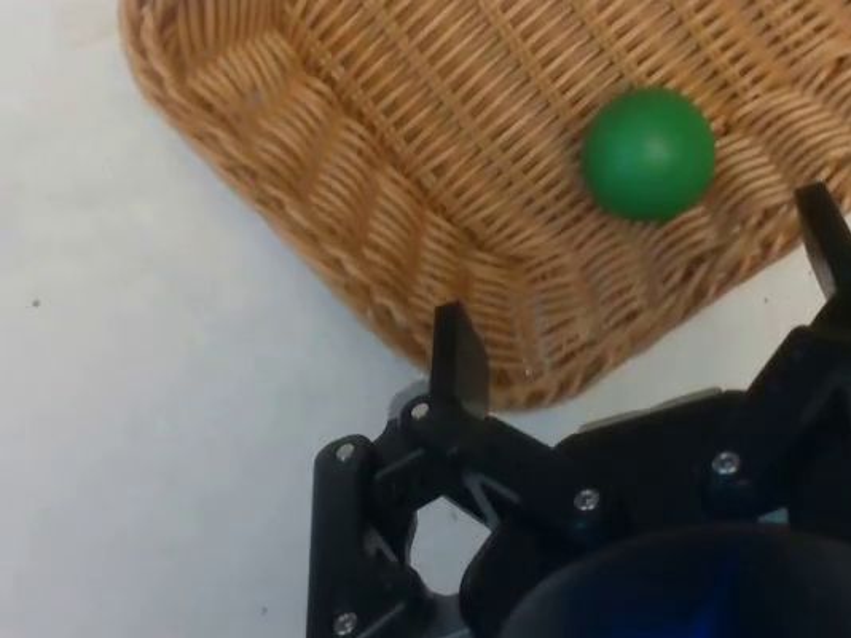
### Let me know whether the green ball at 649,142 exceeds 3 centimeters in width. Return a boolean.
True

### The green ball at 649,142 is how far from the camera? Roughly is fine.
0.31 meters.

